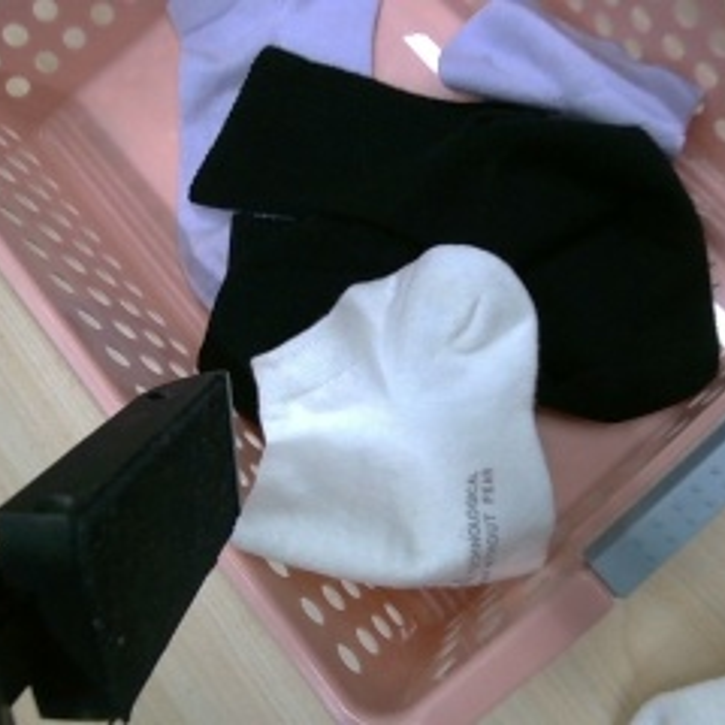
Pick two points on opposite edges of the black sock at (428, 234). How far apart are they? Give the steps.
Physical size ≈ 16.6 cm
Endpoints: (230, 233), (701, 237)
Size in pixels = √((701 - 230)² + (237 - 233)²) = 471 px
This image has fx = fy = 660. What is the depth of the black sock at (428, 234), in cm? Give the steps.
Distance = focal length · physical size / size in pixels = 660 · 16.6 / 471 = 23.3 cm
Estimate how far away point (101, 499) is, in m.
0.062
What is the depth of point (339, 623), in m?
0.173
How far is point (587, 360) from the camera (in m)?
0.225
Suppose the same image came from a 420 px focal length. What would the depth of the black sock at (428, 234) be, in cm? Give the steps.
Distance = focal length · physical size / size in pixels = 420 · 16.6 / 471 = 14.8 cm
